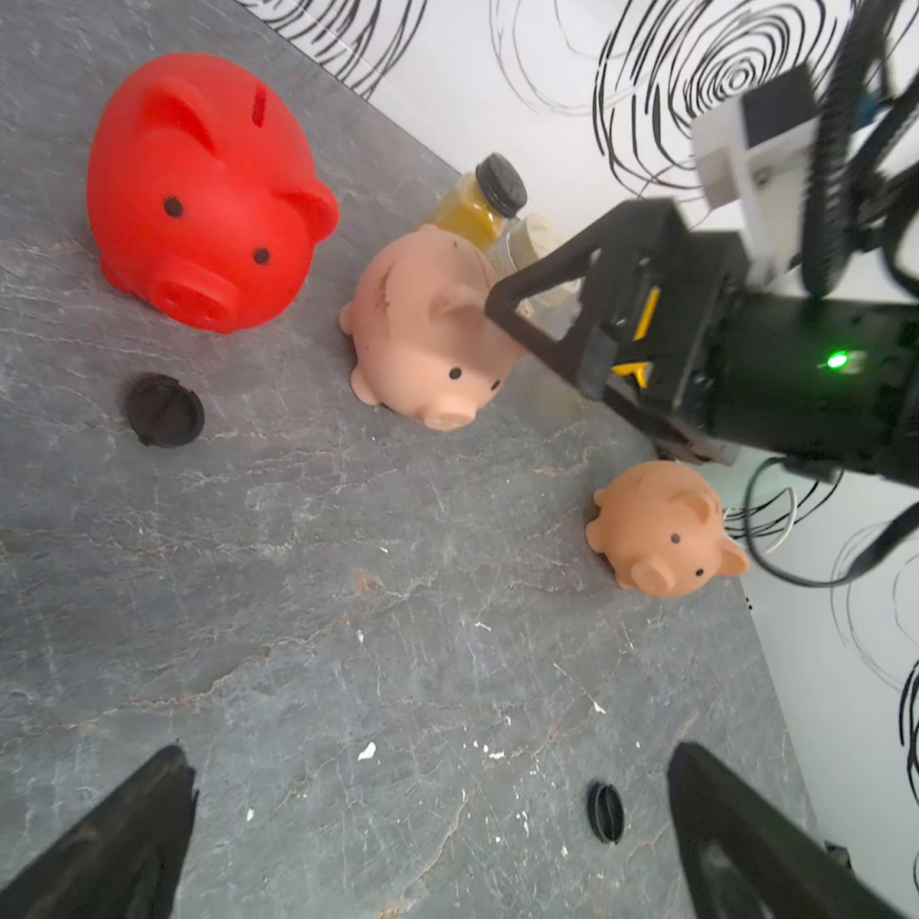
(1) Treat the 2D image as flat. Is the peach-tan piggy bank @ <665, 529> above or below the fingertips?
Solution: above
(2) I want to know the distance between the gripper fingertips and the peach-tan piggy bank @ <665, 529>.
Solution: approx 0.380 m
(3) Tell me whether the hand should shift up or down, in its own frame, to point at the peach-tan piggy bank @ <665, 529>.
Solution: down
